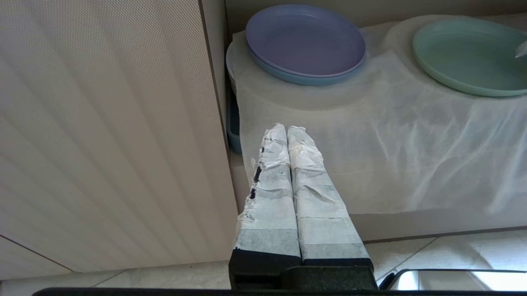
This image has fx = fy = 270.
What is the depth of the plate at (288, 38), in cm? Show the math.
True size: about 19.3 cm
Opposite edges: (246, 34), (365, 47)
Size in the image = sqrt((365 - 246)^2 + (47 - 34)^2) = 120 px
Depth = focal length * true size / size in the image = 270 * 19.3 / 120 = 43.4 cm
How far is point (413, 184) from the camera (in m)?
0.42
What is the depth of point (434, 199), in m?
0.46
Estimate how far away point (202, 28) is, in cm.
19.7
